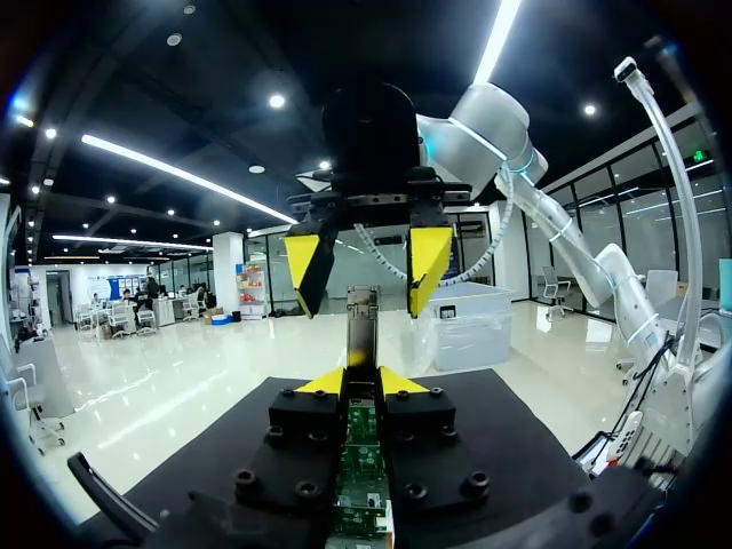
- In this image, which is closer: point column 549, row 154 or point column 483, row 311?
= point column 483, row 311
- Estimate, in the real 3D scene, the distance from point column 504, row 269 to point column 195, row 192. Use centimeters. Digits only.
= 648
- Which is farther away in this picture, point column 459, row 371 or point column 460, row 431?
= point column 459, row 371
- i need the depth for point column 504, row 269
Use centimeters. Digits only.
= 483
